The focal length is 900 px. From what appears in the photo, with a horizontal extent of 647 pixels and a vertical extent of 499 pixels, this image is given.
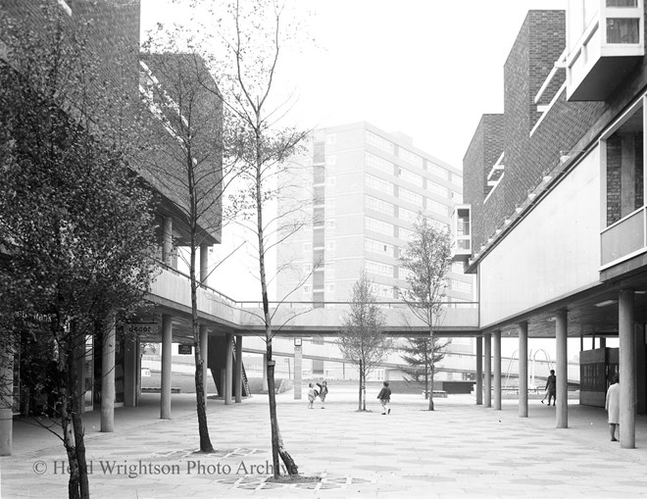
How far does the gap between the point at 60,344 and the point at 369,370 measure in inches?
1414

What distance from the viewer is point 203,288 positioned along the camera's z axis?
3806 cm

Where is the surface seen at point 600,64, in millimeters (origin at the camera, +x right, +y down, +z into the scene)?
(5814, -3890, 18844)

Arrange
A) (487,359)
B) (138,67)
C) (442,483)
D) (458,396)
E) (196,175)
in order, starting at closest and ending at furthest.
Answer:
(442,483), (138,67), (196,175), (487,359), (458,396)

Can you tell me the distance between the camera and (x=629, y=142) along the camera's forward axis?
21.0 m

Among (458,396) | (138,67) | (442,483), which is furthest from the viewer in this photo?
(458,396)

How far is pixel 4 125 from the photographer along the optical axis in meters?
10.5

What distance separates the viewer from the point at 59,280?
10828mm

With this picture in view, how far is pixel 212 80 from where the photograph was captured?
739 inches

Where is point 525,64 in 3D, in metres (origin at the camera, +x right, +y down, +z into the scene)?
(7.73, -7.08, 34.28)

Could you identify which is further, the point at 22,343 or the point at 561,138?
the point at 561,138

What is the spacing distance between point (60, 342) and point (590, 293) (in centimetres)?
1623

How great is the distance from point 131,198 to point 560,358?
1941 cm

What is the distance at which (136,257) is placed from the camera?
11812 mm

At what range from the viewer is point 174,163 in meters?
22.1

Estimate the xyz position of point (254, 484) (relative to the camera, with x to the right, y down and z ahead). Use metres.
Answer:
(-1.11, 3.78, 14.42)

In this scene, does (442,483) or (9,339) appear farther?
(442,483)

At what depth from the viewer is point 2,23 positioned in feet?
36.9

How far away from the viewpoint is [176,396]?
59.3m

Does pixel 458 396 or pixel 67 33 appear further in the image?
pixel 458 396

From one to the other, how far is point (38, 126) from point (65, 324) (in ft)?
8.07

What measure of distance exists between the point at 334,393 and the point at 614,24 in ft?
173

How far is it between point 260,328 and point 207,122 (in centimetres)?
2975
